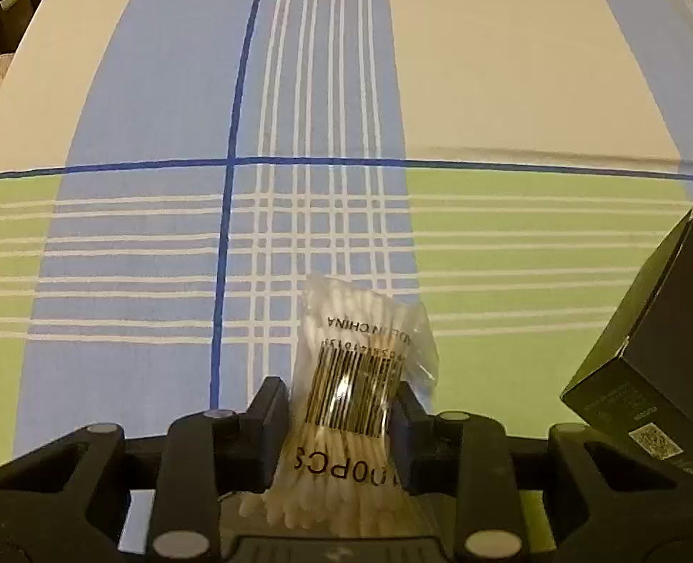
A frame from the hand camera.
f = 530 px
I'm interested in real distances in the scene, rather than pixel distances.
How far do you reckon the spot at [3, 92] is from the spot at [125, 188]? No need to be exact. About 108 mm, straight-line.
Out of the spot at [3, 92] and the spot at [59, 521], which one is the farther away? Probably the spot at [3, 92].
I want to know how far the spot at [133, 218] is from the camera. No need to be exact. 199 mm, roughly.
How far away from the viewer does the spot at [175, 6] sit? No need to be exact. Roughly 252 mm from the viewpoint.
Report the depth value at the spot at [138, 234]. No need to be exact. About 196 mm.
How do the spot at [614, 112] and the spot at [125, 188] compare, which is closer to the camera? That's the spot at [125, 188].
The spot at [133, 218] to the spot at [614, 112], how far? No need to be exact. Around 234 mm.
